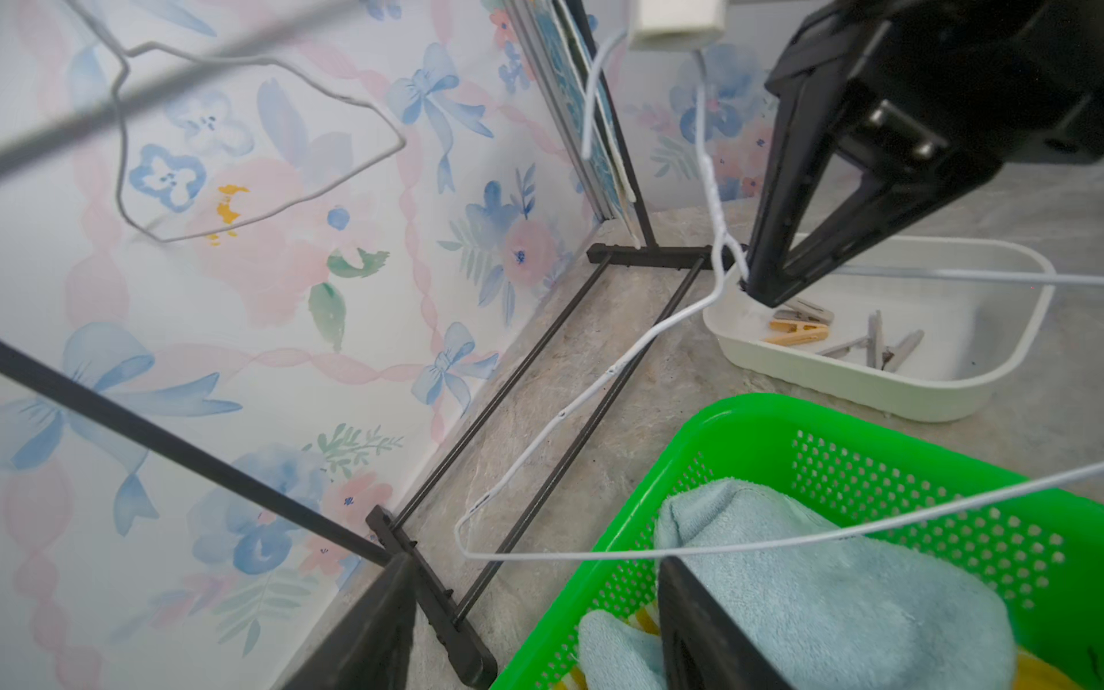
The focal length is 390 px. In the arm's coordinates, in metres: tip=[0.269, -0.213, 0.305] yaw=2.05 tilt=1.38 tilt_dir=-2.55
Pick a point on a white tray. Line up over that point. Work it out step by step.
White tray: at (896, 394)
Where the gripper would land: below the picture
Gap right in the picture ~ 0.188 m
Gap up in the picture ~ 0.180 m
Picture right, in the arm's axes = (cos(yaw), sin(yaw)) = (cos(2.05), sin(2.05)) = (-0.461, 0.887)
Picture up, in the arm's axes = (-sin(yaw), cos(yaw)) = (-0.887, -0.461)
Move = gap right * picture right + gap up * picture up = 0.188 * (-0.461, 0.887) + 0.180 * (-0.887, -0.461) = (-0.246, 0.084) m
Target = tip + move = (0.269, -0.213) + (-0.246, 0.084) = (0.023, -0.129) m
Distance to move = sqrt((-0.246)**2 + 0.084**2) = 0.260 m
Lined up to begin with (within 0.02 m)? 0.260 >= 0.02, so no
